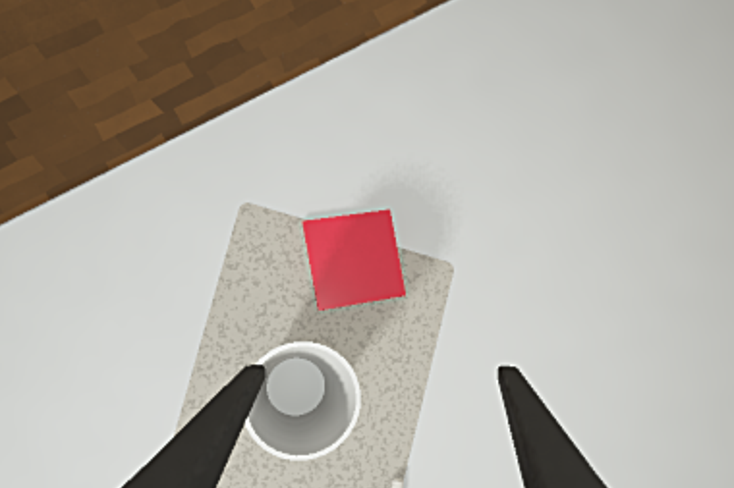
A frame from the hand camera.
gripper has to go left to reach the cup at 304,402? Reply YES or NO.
YES
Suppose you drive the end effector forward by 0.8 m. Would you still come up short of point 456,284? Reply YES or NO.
NO
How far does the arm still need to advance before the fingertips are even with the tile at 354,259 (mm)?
approximately 323 mm
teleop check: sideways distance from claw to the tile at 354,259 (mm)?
44 mm left
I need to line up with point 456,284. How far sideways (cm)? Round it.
5 cm right
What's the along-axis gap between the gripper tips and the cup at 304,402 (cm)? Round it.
approximately 26 cm
